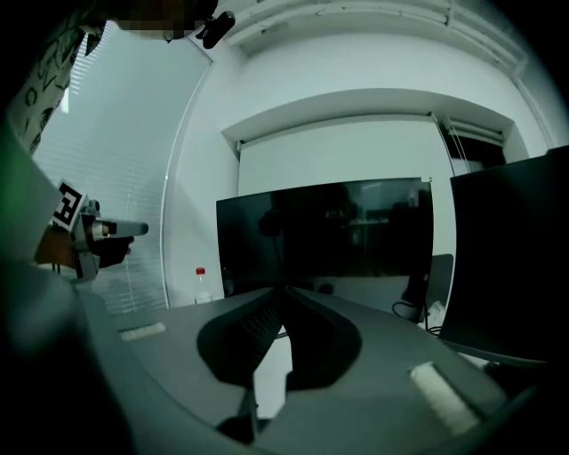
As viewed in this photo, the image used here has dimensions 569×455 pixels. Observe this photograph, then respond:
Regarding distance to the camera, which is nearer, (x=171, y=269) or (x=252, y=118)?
(x=171, y=269)

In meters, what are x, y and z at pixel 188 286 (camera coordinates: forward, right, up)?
(0.532, -0.462, -0.303)

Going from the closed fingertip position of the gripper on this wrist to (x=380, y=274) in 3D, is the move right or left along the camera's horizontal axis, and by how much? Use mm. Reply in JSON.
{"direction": "right", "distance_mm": 223}

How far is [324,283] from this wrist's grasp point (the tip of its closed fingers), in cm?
24.2

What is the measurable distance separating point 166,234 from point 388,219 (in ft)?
2.516

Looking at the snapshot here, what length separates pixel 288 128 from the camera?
0.737m

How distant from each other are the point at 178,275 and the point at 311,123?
1067mm

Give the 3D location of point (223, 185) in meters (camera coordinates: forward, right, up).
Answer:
(0.788, -0.386, 0.244)

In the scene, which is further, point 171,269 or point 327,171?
point 327,171

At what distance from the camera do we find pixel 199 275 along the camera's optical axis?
0.409 metres

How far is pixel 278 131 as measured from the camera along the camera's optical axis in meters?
0.750

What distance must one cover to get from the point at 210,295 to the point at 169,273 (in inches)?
9.67

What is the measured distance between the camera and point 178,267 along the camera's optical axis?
1.642 feet

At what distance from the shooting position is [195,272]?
1.891 ft

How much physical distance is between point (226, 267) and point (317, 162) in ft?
2.111

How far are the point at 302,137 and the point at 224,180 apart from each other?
0.547m

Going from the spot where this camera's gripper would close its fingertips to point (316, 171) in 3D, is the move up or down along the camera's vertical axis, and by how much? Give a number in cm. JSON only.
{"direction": "up", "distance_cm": 32.0}

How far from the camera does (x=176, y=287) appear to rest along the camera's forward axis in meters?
0.474

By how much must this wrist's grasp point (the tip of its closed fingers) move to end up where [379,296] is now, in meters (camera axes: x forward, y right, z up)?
(0.147, 0.227, -0.117)

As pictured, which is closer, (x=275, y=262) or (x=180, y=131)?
(x=275, y=262)

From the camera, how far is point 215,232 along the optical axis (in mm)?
721

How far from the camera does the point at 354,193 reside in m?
0.276

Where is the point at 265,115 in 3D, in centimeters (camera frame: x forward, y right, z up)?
(64.4, -11.1, 61.9)

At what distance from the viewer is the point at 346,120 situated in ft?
1.962

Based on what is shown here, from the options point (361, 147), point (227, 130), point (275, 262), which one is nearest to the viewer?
point (275, 262)

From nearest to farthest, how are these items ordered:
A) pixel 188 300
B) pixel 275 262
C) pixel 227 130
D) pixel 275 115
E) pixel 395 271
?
pixel 395 271
pixel 275 262
pixel 188 300
pixel 275 115
pixel 227 130

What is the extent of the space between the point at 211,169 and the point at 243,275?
642 mm
